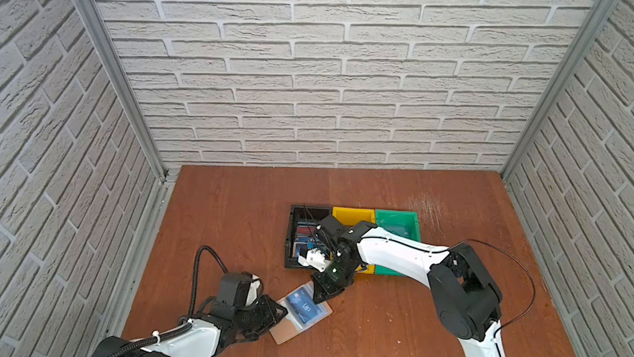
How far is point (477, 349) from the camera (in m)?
0.592
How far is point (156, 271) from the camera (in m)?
0.998
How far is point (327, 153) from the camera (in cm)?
123.0
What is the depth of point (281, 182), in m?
1.226
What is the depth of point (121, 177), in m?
1.032
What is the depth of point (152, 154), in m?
1.177
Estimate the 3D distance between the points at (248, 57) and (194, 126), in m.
0.307
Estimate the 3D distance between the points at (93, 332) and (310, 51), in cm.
91.0
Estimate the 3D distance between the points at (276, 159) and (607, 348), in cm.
104.2
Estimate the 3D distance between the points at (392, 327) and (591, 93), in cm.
77.3
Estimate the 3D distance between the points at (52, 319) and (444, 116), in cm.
114.2
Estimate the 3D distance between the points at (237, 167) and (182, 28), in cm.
46.8
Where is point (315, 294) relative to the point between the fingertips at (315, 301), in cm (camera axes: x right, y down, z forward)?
0.1, -2.2, -1.7
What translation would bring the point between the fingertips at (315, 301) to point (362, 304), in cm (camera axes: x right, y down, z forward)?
12.4, 1.5, 2.8
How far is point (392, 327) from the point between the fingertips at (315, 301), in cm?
20.5
